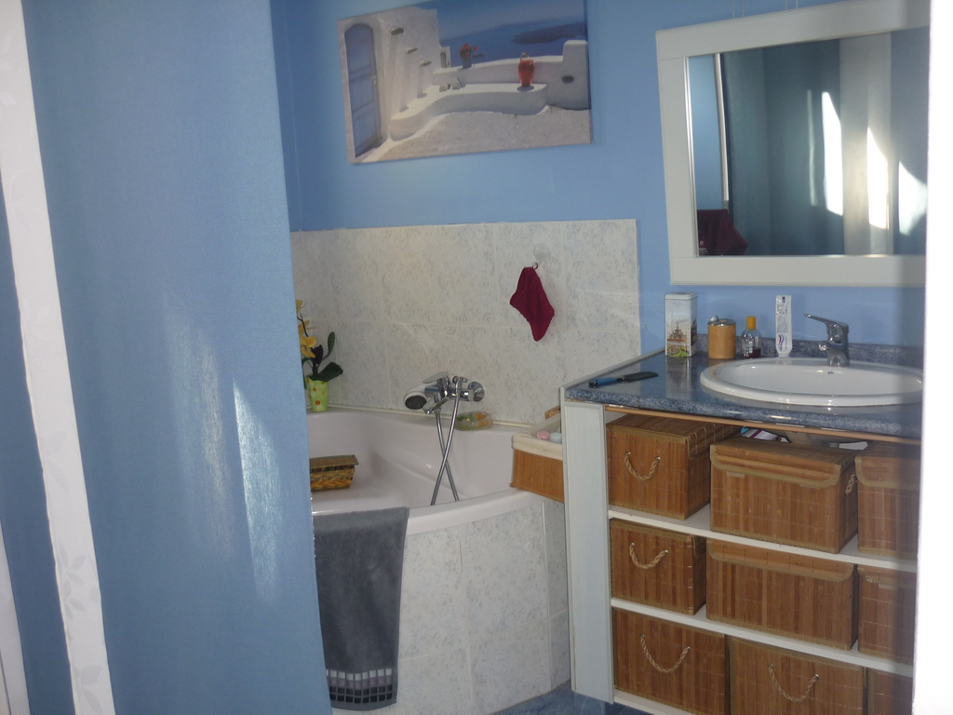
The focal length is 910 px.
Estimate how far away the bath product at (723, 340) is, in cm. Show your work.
Edge pixels: (716, 315), (716, 359)
True span ≈ 11.9 cm
Span in pixels = 359 − 315 = 44 px
Distance from the camera = focal length × true span / span in pixels = 910 × 11.9 / 44 = 246.1 cm
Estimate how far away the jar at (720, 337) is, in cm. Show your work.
Edge pixels: (717, 316), (717, 359)
True span ≈ 11.8 cm
Span in pixels = 359 − 316 = 43 px
Distance from the camera = focal length × true span / span in pixels = 910 × 11.8 / 43 = 249.7 cm
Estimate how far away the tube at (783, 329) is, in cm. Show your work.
Edge pixels: (784, 295), (783, 357)
True span ≈ 15.9 cm
Span in pixels = √((784 − 783)² + (357 − 295)²) = 62 px
Distance from the camera = focal length × true span / span in pixels = 910 × 15.9 / 62 = 233.4 cm
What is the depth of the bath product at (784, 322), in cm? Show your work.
Edge pixels: (784, 295), (783, 357)
True span ≈ 15.9 cm
Span in pixels = √((784 − 783)² + (357 − 295)²) = 62 px
Distance from the camera = focal length × true span / span in pixels = 910 × 15.9 / 62 = 233.4 cm
